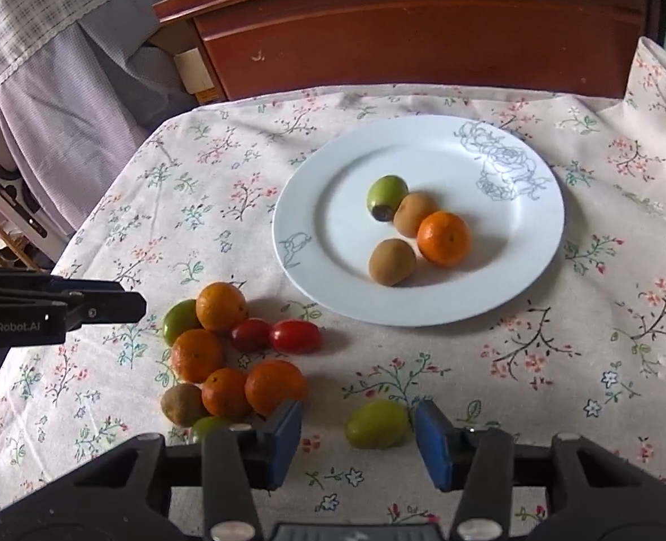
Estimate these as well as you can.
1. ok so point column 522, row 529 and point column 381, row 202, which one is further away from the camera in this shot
point column 381, row 202
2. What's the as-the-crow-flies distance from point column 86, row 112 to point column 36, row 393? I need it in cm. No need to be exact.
around 46 centimetres
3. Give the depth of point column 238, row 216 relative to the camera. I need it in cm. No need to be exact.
around 34 centimetres
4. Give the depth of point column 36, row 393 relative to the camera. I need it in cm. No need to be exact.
around 28 centimetres
